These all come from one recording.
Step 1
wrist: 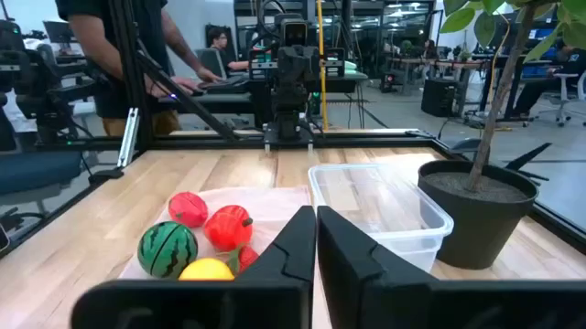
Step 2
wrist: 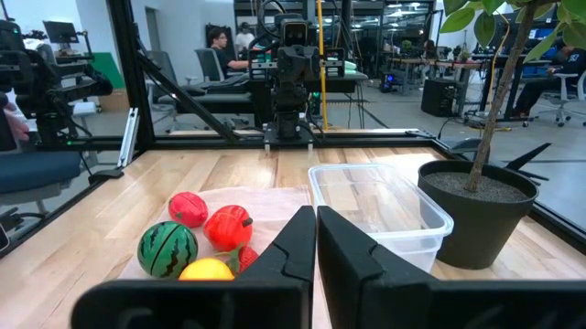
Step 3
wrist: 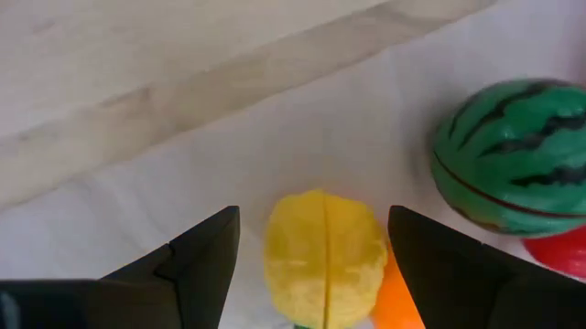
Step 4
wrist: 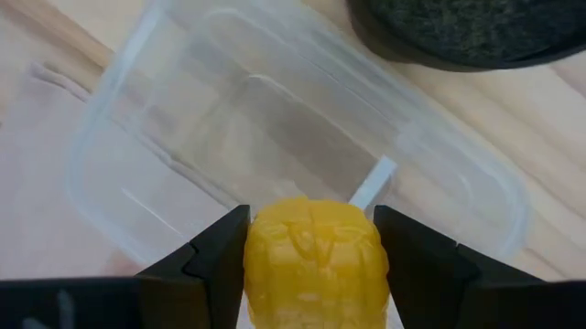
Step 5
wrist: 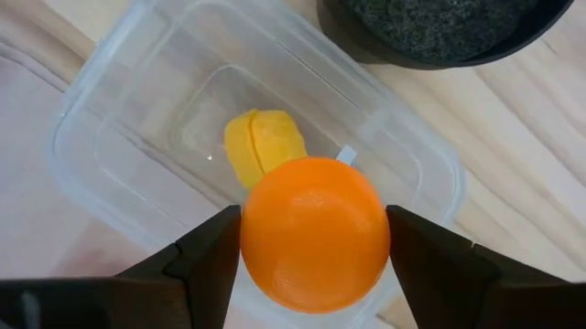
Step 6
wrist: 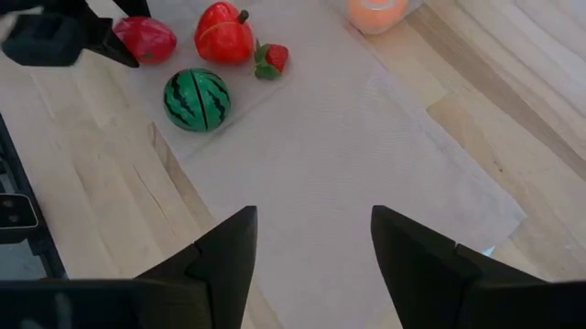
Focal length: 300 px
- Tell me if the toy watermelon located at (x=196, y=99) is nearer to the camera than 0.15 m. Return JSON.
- {"estimate": false}
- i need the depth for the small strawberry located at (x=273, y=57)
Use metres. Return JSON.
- {"estimate_m": 0.295}
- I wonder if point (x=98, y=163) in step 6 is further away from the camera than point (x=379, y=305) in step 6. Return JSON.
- {"estimate": true}
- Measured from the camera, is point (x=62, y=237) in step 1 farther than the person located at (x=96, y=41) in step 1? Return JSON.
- {"estimate": false}
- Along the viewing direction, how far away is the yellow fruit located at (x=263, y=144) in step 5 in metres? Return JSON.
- {"estimate_m": 0.169}
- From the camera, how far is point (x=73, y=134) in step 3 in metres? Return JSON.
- {"estimate_m": 0.110}
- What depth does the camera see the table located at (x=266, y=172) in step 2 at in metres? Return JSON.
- {"estimate_m": 0.619}
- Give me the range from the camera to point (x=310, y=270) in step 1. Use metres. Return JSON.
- {"estimate_m": 0.063}
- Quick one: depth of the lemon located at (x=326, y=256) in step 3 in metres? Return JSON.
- {"estimate_m": 0.105}
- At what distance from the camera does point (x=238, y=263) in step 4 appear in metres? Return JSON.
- {"estimate_m": 0.083}
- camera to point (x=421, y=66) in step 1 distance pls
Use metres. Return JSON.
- {"estimate_m": 5.262}
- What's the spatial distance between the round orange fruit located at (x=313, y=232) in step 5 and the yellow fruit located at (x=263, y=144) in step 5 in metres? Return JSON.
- {"estimate_m": 0.090}
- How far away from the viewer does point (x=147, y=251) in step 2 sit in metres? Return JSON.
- {"estimate_m": 0.305}
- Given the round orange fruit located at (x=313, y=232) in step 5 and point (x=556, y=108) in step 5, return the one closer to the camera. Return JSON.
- {"estimate": "round orange fruit located at (x=313, y=232) in step 5"}
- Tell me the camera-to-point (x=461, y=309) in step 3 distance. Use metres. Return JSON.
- {"estimate_m": 0.070}
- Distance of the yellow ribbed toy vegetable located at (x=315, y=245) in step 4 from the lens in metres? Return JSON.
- {"estimate_m": 0.081}
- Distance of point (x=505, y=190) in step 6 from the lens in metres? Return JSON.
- {"estimate_m": 0.263}
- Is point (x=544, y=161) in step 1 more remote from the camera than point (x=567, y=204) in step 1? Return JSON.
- {"estimate": true}
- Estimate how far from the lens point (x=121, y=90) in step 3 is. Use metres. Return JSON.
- {"estimate_m": 0.110}
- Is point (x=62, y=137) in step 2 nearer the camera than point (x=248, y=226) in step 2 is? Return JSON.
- {"estimate": false}
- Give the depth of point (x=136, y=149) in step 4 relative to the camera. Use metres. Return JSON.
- {"estimate_m": 0.210}
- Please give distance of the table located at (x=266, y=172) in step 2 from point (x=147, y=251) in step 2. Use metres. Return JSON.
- {"estimate_m": 0.337}
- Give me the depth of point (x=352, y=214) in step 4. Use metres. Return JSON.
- {"estimate_m": 0.092}
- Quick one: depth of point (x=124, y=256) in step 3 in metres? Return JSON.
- {"estimate_m": 0.125}
